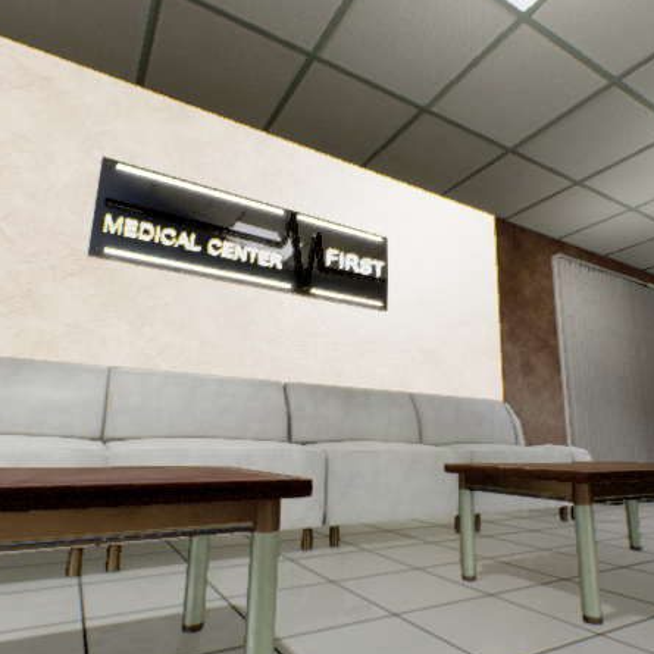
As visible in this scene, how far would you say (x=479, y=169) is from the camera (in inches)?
181

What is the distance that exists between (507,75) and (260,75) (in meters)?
1.82

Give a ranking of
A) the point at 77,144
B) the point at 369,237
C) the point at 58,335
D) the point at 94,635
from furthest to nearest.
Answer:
the point at 369,237 → the point at 77,144 → the point at 58,335 → the point at 94,635

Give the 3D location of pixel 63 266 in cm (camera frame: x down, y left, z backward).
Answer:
(-40, 175, -333)

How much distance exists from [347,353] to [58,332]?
2.17m

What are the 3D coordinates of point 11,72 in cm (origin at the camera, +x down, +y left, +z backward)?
(-172, 213, -344)

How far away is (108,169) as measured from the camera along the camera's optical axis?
11.6ft

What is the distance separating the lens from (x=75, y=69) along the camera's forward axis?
364 centimetres

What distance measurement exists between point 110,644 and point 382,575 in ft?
4.03

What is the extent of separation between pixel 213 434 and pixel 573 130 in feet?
12.6

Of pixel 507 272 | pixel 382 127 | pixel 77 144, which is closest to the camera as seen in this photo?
pixel 77 144

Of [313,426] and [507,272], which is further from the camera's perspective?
[507,272]

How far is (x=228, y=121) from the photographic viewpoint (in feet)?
13.6

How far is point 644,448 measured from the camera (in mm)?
5778

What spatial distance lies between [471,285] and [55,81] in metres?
4.04

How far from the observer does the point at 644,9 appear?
2833mm

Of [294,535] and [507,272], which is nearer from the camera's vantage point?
[294,535]

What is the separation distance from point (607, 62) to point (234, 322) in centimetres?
332

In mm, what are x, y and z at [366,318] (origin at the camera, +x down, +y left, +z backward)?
(-78, -388, -4366)

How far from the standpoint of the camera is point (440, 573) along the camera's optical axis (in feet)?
7.44

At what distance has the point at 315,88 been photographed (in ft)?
12.1

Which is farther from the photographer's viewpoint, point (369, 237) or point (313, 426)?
point (369, 237)

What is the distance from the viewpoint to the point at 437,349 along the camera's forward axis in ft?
15.4
